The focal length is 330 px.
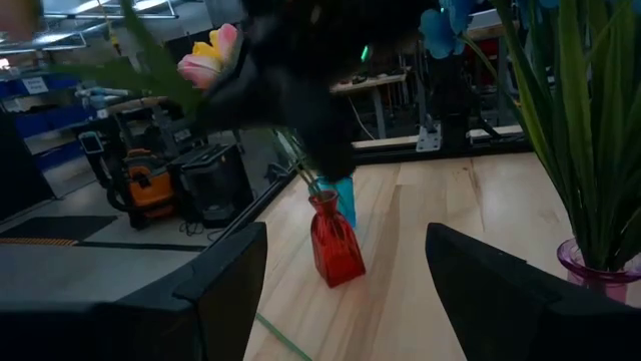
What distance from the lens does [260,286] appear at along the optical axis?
9.7 cm

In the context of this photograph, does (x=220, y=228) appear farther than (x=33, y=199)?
No

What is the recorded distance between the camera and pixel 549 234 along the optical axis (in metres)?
0.405

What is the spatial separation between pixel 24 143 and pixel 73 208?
941 millimetres

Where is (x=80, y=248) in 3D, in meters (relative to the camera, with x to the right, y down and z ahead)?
(-1.998, 0.535, 2.651)

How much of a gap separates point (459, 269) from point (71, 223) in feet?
13.225

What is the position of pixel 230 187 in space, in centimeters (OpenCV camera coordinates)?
(-71.2, 2.8, 251.8)

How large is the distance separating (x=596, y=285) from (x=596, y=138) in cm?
7.2

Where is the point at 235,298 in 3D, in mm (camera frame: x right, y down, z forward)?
(-21, 27, 77)

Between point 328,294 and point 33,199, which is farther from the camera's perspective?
point 33,199

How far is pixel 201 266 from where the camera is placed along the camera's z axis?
0.238ft

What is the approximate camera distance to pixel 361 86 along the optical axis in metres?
2.713

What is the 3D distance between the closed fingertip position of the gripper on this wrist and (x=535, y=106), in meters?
0.112

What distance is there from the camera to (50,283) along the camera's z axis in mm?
2237

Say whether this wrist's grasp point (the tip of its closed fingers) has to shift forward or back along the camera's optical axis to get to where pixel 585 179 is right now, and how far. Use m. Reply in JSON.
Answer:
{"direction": "forward", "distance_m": 0.032}

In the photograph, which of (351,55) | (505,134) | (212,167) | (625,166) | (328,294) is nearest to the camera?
(625,166)

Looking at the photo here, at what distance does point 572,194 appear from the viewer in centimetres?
14.8

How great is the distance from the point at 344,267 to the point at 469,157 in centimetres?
41.5

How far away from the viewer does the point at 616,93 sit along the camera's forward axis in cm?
12.7

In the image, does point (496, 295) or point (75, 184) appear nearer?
point (496, 295)

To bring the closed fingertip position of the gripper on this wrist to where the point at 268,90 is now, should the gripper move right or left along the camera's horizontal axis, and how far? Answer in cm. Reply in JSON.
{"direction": "left", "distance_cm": 4.5}

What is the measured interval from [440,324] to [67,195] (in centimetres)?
496.9

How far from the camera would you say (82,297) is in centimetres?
200.0

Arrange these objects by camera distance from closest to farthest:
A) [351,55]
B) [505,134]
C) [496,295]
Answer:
[496,295] → [351,55] → [505,134]

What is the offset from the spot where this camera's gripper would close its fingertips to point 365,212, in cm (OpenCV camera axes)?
(6.2, 3.0, 44.5)

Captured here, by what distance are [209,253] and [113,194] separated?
10.986 feet

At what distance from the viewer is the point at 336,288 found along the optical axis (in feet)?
1.305
